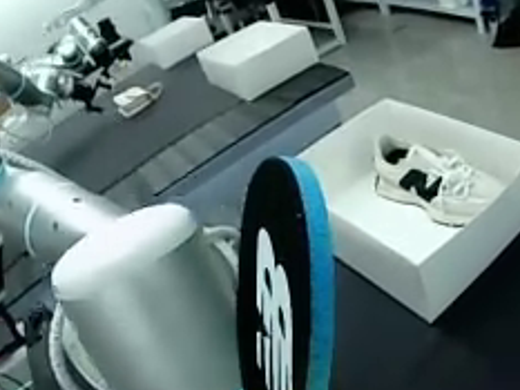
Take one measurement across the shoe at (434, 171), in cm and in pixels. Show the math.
True size ≈ 10.8 cm
Edges: (420, 204), (444, 151)
Size in pixels = √((444 - 420)² + (204 - 151)²) = 58 px
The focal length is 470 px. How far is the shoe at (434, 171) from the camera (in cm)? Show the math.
Depth = focal length × true size / size in pixels = 470 × 10.8 / 58 = 87.5 cm
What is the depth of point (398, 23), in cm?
378.9
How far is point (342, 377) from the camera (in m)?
0.676
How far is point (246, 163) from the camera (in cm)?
139.3
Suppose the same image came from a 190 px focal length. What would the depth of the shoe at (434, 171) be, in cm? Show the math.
Depth = focal length × true size / size in pixels = 190 × 10.8 / 58 = 35.4 cm
